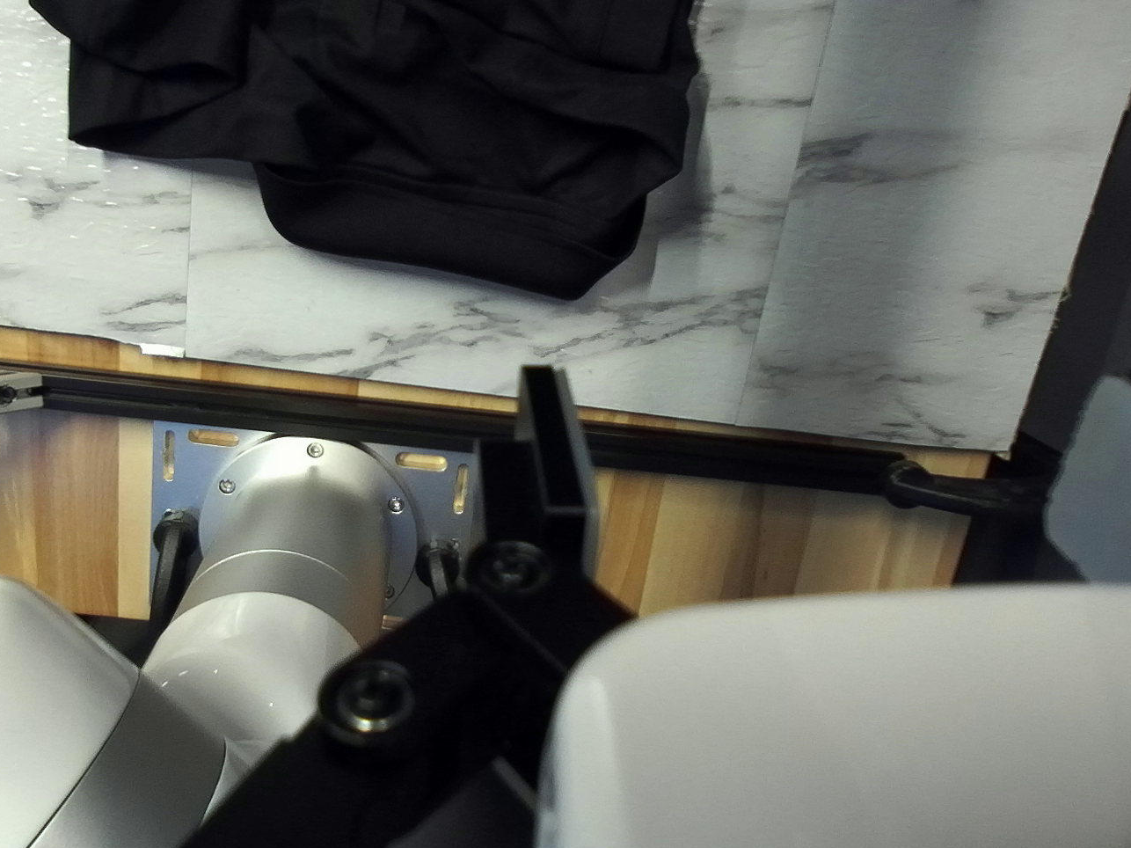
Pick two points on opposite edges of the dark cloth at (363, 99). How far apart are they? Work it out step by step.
Actual size ~ 29.3 cm
Opposite edges: (70, 99), (685, 99)
Size in pixels = 685 - 70 = 615 px
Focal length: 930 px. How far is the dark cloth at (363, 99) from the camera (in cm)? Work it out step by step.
Depth = focal length * actual size / size in pixels = 930 * 29.3 / 615 = 44.3 cm
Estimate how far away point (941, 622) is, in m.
0.08
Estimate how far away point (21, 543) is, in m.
0.55
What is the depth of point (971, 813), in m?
0.06
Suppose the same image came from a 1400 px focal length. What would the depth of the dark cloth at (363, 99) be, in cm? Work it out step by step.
Depth = focal length * actual size / size in pixels = 1400 * 29.3 / 615 = 66.7 cm
